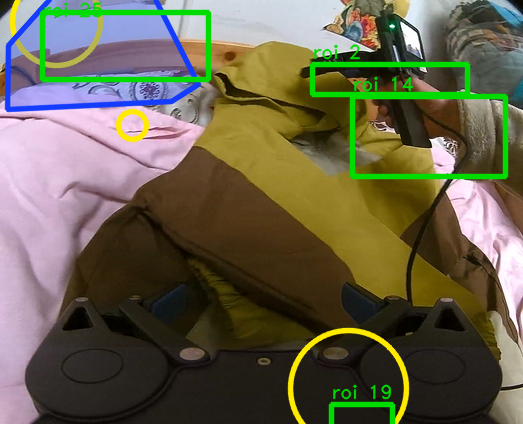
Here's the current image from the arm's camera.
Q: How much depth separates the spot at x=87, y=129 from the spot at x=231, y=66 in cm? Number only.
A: 13.2
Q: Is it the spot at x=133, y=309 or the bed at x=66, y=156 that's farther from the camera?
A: bed at x=66, y=156
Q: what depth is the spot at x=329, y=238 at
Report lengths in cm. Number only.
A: 24.3
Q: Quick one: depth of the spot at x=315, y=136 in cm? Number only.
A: 40.2
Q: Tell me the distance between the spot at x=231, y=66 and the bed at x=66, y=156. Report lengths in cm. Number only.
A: 27.5
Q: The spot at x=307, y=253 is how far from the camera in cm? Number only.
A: 22.2
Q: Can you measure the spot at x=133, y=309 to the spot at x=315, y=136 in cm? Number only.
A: 39.8
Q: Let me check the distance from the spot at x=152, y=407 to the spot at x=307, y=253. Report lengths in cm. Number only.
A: 19.5
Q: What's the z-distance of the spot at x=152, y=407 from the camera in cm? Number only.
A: 3.8
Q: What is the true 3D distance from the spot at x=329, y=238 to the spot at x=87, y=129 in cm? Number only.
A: 27.5
